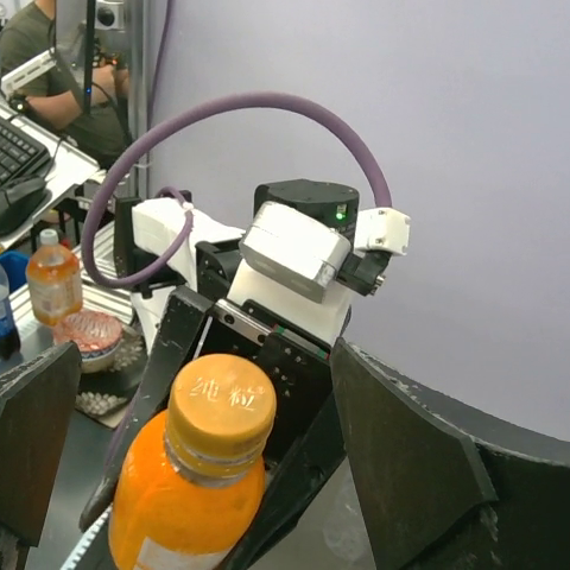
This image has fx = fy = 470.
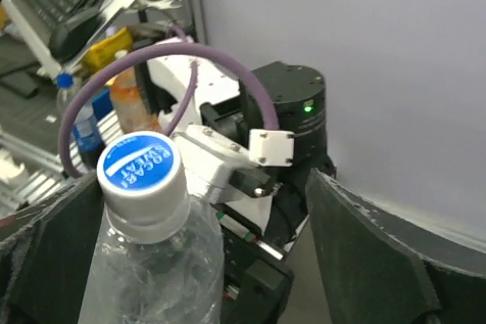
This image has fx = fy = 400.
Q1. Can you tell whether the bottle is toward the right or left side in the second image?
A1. left

